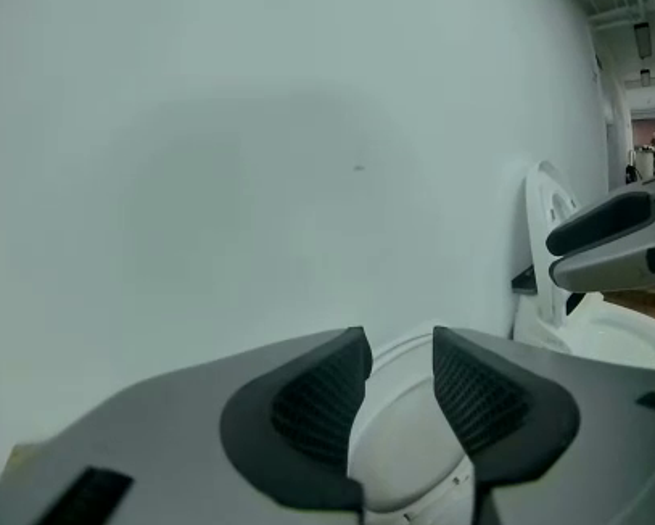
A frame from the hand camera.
Check whether the distance from the camera to point 584,198 is below 0.79 m. Write 1 for yes and 0 for no.
0
is point 322,74 nearer to camera compared to point 607,113
Write 1 for yes and 0 for no.
1
depth from camera for point 179,107
0.327 m
If I drew a straight line from point 584,198 to point 575,200, how long would it be?
0.874 m
